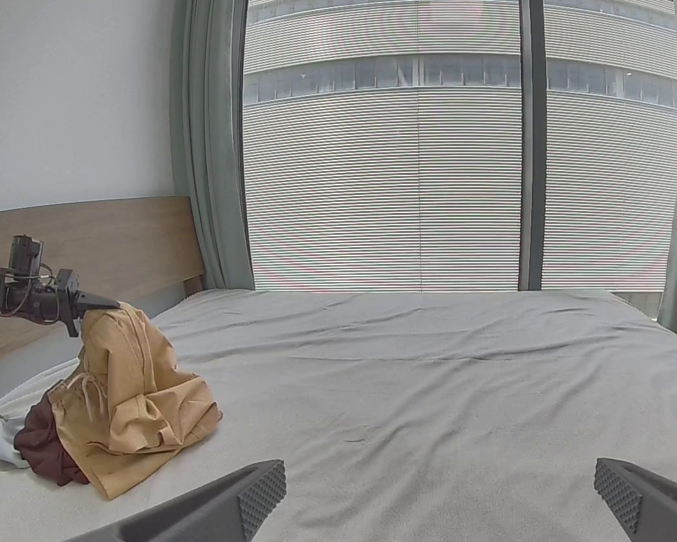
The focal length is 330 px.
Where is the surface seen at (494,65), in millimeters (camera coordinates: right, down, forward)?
(665, -987, 1316)

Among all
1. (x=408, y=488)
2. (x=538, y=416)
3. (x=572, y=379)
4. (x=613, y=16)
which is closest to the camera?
(x=408, y=488)

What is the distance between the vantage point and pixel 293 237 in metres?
1.723

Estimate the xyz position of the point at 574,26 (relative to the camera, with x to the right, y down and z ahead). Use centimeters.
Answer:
(98.6, -117.4, 108.3)

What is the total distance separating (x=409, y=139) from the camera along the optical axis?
1490 mm

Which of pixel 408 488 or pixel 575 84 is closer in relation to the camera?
pixel 408 488

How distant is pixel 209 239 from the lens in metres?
1.682

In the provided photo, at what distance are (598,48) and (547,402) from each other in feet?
5.239

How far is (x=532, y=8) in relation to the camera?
1.093 meters

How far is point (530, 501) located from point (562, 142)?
1.435 metres

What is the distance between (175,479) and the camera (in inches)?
19.23

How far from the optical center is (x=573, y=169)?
1.197 m

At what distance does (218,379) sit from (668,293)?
1799mm

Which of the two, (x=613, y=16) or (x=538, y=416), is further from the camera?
(x=613, y=16)

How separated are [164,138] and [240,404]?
1.474m

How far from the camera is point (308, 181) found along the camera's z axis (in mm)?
1657

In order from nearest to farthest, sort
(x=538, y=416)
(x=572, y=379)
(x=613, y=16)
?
1. (x=538, y=416)
2. (x=572, y=379)
3. (x=613, y=16)

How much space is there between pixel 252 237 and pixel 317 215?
37.3 cm

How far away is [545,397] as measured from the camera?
54.5 centimetres

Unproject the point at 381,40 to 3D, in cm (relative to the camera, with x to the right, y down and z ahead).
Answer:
(14.4, -110.9, 144.4)

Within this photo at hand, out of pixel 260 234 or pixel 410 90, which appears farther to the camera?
pixel 260 234

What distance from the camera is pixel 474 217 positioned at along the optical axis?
1.469m

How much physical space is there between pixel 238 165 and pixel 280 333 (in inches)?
39.38
